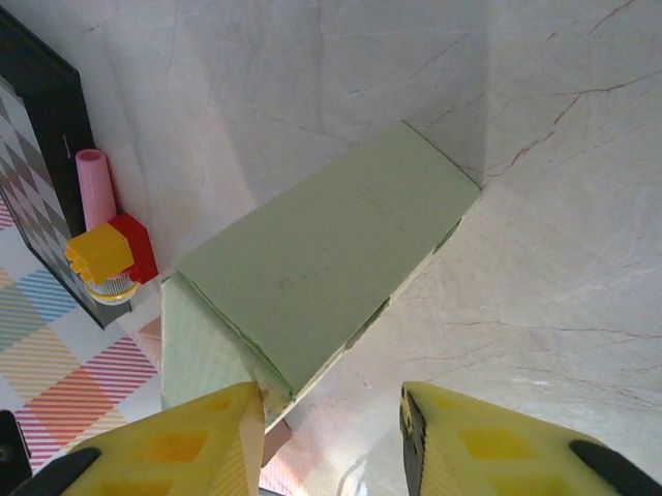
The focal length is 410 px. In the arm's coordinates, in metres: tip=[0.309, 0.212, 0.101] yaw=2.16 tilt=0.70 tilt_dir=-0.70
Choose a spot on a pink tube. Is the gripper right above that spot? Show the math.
Pink tube: at (99, 209)
Where the gripper would land: (486, 227)
Gap right in the picture ≈ -0.316 m
Gap up in the picture ≈ -0.095 m, ignoring height (the point only appears above the landing spot because of the viewpoint)
Picture right, in the arm's axes = (cos(yaw), sin(yaw)) = (cos(2.16), sin(2.16)) = (-0.556, 0.831)
Picture up, in the arm's axes = (-sin(yaw), cos(yaw)) = (-0.831, -0.556)
Move = gap right × picture right + gap up × picture up = -0.316 × (-0.556, 0.831) + (-0.095) × (-0.831, -0.556) = (0.255, -0.210) m
New position = tip + move = (0.309, 0.212) + (0.255, -0.210) = (0.564, 0.002) m
Distance to move = √(0.255² + (-0.210)²) = 0.330 m
Lined up (within 0.02 m)? 0.330 ≥ 0.02, so no
